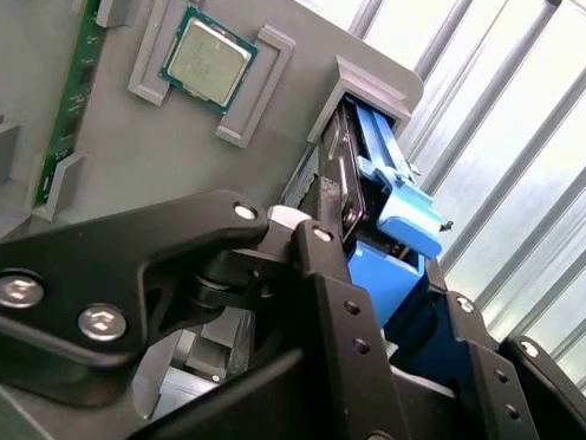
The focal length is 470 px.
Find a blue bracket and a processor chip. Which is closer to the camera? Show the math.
Blue bracket: pixel (408, 219), depth ≈ 11.2 cm
Processor chip: pixel (208, 60), depth ≈ 22.5 cm
Comparison: 11.2 < 22.5
Answer: blue bracket
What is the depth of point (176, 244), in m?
0.09
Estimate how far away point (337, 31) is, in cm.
23.2
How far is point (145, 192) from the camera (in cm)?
27.4
